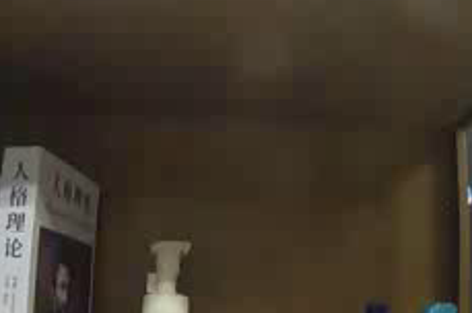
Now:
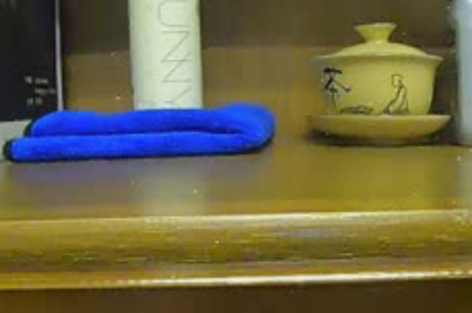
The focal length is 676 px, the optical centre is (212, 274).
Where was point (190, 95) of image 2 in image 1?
out of view
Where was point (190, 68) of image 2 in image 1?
out of view
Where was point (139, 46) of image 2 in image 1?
out of view
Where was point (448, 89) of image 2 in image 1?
out of view
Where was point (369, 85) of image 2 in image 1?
out of view
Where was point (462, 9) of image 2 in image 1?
out of view
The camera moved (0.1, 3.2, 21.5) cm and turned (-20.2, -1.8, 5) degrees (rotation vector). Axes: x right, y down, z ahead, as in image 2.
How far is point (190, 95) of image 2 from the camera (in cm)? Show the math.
Match in image 1: out of view, so can't triangulate
Depth by eye: about 38.9 cm
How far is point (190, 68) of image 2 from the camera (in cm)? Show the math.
Match in image 1: out of view, so can't triangulate
Depth by eye: about 38.5 cm
